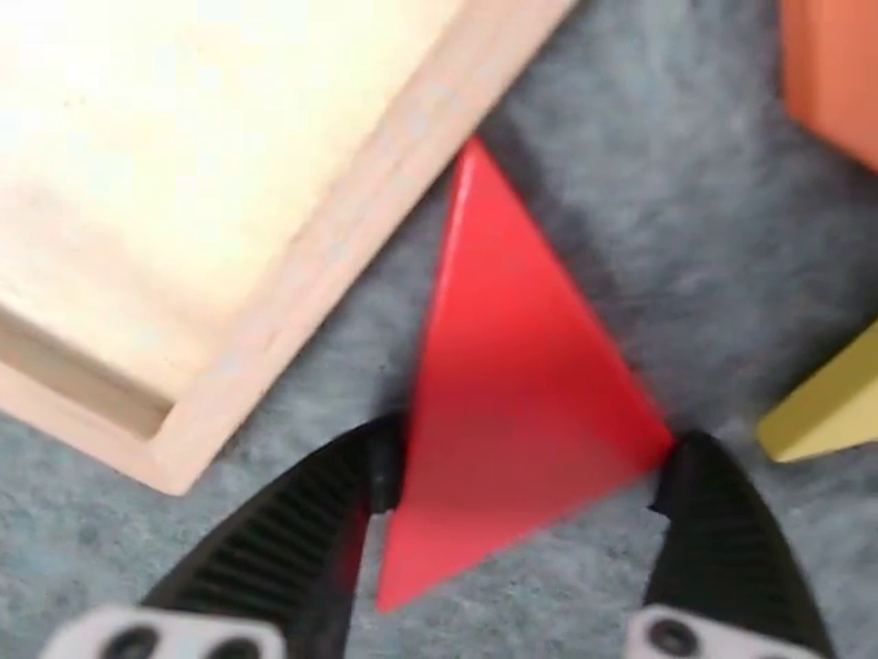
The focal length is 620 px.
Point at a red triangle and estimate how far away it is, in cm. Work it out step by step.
Pixel: (508, 398)
Endpoints: (418, 372), (661, 419)
Size in the image = √((661 - 418)² + (419 - 372)²) = 248 px
Actual size ≈ 4.6 cm
Depth = focal length · actual size / size in the image = 620 · 4.6 / 248 = 11.5 cm
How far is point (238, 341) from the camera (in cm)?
10.6
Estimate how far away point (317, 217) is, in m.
0.10
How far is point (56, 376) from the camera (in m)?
0.11
